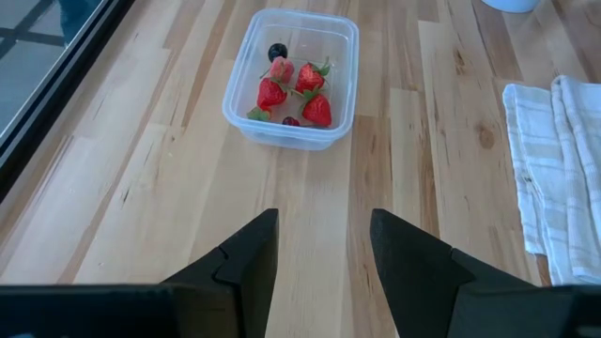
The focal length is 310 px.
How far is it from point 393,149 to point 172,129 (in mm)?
234

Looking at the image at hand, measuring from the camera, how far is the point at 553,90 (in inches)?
13.87

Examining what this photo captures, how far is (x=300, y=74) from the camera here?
13.34 inches

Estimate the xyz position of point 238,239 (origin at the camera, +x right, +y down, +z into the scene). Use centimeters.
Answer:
(-1.6, 1.8, 7.9)

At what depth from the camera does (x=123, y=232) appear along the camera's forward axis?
0.871 ft

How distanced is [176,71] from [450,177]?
0.328m

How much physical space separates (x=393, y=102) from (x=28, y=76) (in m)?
1.825

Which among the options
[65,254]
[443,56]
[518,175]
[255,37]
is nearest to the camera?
[65,254]

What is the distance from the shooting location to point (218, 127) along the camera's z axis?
32.3 cm

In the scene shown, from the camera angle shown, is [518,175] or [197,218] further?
[518,175]

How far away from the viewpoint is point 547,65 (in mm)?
398

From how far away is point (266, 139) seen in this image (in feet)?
1.024

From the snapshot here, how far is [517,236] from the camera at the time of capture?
28.5 cm

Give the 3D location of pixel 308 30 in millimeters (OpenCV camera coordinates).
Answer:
(7, -175, 374)

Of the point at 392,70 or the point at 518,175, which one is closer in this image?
the point at 518,175

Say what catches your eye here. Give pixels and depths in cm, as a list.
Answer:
- dark berry (277, 51): 35.9 cm

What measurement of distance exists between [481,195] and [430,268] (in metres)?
0.279

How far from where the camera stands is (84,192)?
28.0cm
